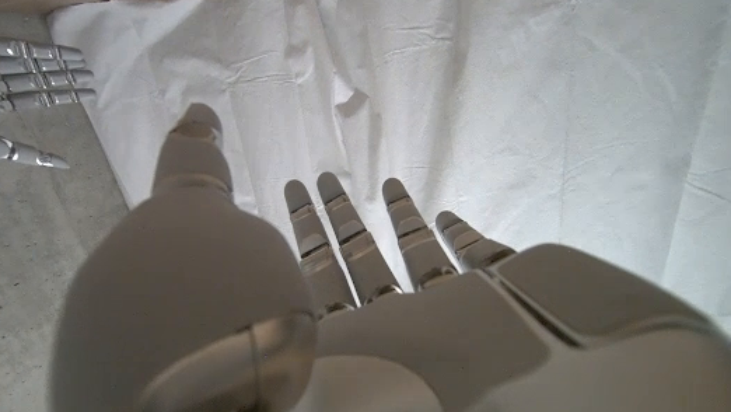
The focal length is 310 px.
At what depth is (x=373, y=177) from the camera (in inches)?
29.54

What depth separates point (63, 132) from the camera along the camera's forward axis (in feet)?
2.48

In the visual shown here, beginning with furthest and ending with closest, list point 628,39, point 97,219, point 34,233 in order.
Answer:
point 97,219 → point 34,233 → point 628,39

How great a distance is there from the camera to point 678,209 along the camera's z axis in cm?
70.5

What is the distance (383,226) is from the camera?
80.0cm

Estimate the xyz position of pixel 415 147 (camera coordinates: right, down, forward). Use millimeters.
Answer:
(111, -123, 749)

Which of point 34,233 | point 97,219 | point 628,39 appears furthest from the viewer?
point 97,219

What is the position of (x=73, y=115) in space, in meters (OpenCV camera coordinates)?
(-0.804, -0.229, 0.777)

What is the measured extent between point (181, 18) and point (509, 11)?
2.334 ft

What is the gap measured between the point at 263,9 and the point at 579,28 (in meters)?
0.62

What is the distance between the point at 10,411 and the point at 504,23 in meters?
1.35

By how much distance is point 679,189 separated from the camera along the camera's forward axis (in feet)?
2.27

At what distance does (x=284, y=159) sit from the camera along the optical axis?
0.81 meters

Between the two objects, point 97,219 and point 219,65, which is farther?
point 97,219

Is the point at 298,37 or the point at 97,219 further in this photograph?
the point at 97,219

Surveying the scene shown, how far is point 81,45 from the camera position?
723mm

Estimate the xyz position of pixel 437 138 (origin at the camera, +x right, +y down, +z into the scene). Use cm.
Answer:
(15.6, -13.8, 72.5)

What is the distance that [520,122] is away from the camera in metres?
0.68

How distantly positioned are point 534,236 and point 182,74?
0.93 meters

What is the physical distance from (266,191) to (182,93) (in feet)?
1.04

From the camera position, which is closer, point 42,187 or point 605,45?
point 605,45

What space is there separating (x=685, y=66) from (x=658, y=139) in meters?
0.12

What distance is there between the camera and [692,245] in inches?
28.70
